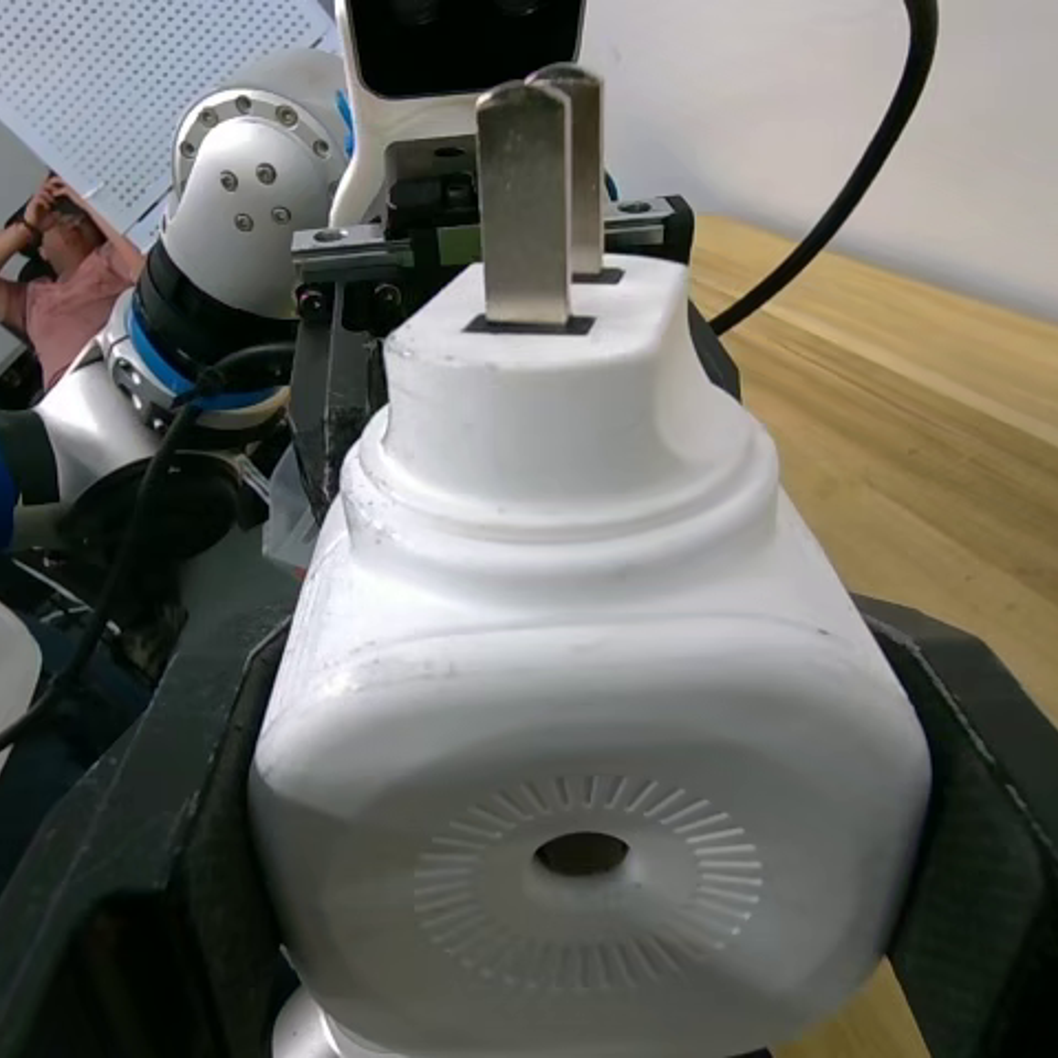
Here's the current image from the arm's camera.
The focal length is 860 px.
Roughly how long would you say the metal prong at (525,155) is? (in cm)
1.7 cm
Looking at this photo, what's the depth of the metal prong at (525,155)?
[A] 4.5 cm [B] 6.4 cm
B
